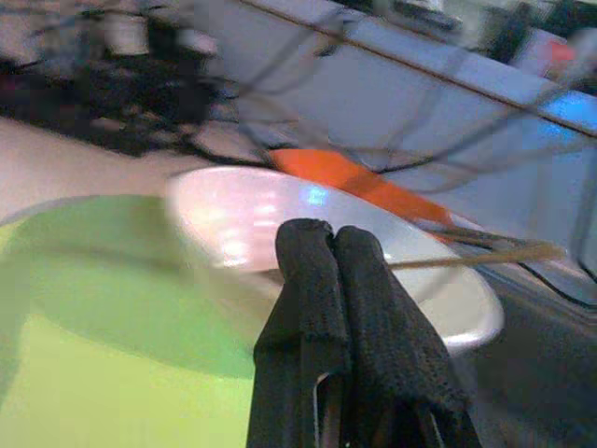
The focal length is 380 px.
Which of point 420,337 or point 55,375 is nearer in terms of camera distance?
point 420,337

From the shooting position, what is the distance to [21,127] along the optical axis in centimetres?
33.5

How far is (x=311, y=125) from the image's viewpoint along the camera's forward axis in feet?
1.87

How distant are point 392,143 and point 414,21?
15.6 cm

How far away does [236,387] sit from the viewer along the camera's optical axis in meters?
0.17

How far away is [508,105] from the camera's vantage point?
0.47 m

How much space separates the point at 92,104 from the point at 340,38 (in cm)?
33.7

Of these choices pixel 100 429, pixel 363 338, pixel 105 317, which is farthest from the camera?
pixel 105 317

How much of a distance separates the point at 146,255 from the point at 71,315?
2.47 inches

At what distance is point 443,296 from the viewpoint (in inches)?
7.44

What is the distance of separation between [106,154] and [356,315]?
0.36 m

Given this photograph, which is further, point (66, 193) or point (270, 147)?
point (270, 147)

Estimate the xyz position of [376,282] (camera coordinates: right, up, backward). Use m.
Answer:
(0.014, -0.011, -0.071)

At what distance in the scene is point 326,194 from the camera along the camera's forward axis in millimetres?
253

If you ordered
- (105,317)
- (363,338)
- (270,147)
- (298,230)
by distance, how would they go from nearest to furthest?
(363,338) < (298,230) < (105,317) < (270,147)

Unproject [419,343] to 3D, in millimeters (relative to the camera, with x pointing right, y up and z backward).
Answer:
(19, -19, -60)

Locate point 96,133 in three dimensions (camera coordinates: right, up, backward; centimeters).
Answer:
(-20.1, 9.3, -36.2)

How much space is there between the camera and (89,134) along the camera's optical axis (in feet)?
1.18

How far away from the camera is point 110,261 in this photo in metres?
0.21

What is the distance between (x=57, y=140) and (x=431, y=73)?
0.45 metres

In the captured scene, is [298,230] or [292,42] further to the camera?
[292,42]

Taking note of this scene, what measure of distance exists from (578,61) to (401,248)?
43.5 cm

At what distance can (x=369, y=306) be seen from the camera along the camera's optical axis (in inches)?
2.58
